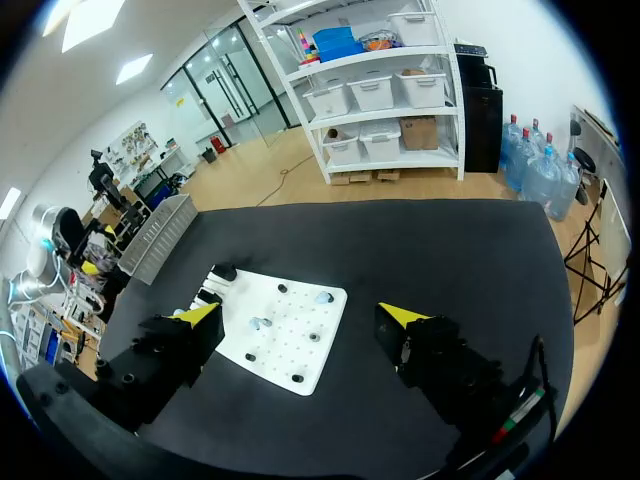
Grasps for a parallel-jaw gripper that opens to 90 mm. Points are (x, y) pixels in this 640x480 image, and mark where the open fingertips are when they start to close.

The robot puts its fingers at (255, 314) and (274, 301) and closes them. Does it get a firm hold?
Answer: No

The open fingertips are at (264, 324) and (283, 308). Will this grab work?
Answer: No

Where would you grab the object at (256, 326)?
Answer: [[251, 335], [276, 315]]

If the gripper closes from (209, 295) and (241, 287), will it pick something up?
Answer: No

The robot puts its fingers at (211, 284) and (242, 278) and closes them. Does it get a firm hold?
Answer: No

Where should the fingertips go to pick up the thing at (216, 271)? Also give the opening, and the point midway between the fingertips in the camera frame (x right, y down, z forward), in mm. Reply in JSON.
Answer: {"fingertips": [[211, 281], [245, 268]], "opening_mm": 87, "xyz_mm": [-157, 82, 388]}

